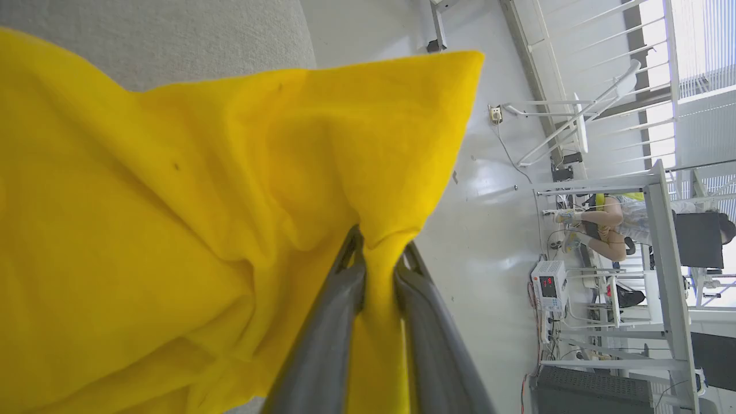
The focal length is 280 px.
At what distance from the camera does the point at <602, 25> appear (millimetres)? 2396 mm
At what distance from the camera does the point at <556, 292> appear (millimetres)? 2129 mm
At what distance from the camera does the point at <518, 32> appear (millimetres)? 2587 mm
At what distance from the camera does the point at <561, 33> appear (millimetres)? 2550 mm
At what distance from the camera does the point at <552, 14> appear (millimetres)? 2464 mm
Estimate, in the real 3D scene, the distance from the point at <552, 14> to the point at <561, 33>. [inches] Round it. 8 in
